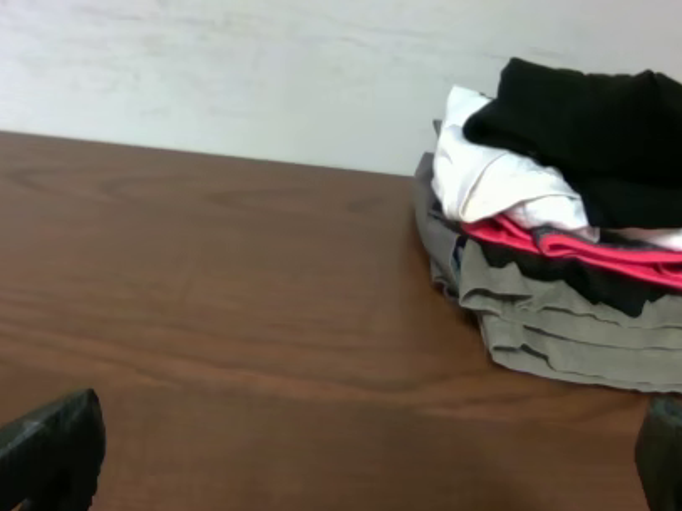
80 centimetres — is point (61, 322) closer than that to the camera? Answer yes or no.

yes

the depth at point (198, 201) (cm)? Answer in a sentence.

That's 52.2 centimetres.

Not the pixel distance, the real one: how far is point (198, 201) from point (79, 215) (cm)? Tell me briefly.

Roughly 10.2 centimetres in a straight line.

